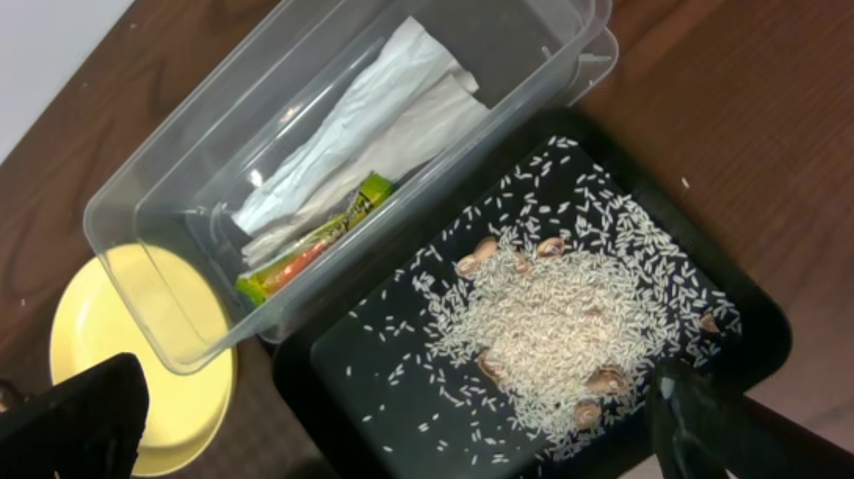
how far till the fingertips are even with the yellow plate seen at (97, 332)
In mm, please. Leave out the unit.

289

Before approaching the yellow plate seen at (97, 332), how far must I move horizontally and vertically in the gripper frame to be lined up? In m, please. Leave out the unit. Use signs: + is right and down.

-0.260, 0.208

